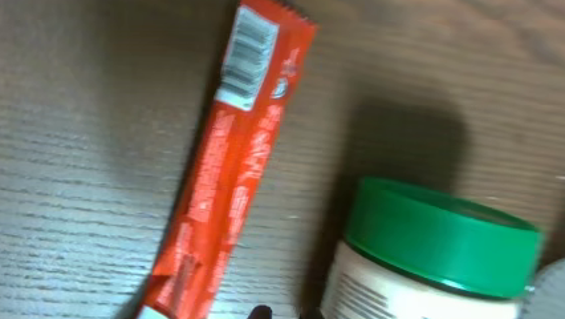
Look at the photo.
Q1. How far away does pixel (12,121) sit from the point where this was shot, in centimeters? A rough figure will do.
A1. about 15cm

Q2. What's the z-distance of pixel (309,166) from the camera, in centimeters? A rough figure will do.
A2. about 18cm

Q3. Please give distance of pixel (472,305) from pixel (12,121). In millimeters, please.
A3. about 162mm

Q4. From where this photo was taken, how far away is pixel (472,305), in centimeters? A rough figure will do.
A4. about 13cm

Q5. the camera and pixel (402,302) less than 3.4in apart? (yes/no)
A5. no

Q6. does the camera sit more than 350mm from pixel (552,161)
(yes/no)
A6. no

